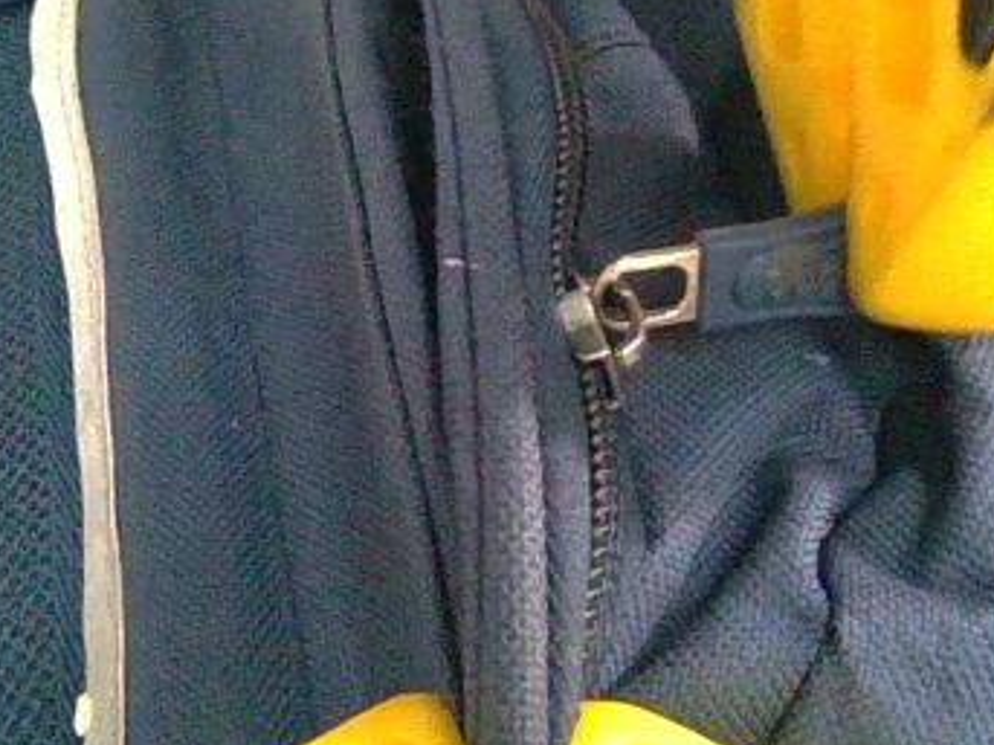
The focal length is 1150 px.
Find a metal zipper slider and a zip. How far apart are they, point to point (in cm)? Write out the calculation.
Metal zipper slider: pixel (740, 276), depth ≈ 11.0 cm
Zip: pixel (598, 369), depth ≈ 10.8 cm
Offset across the image ≈ 1.7 cm
Depth offset = 11.0 − 10.8 = 0.2 cm
Distance = √(offset across the image² + depth offset²) = √(1.7² + 0.2²) = 1.7 cm
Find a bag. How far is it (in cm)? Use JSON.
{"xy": [102, 413], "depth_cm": 13.9}
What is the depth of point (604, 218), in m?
0.13
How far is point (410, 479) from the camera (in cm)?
10.8
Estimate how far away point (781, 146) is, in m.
0.12
